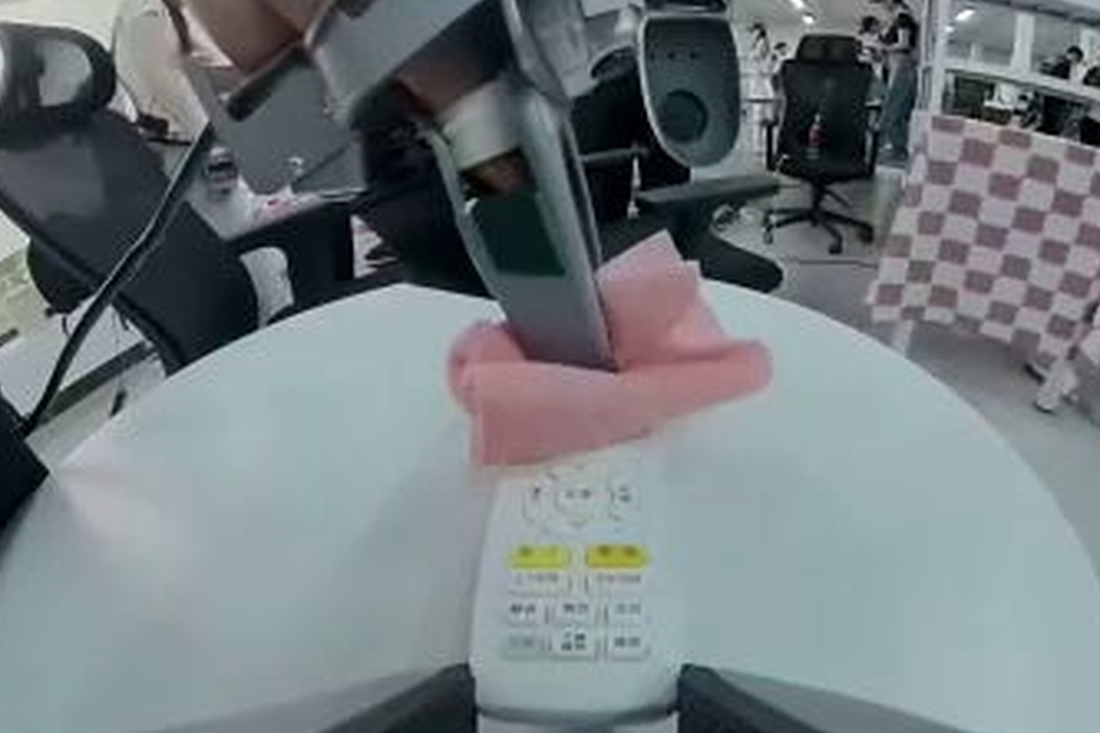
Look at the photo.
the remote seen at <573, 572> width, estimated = 4.5 cm.
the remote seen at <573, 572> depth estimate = 11.5 cm.
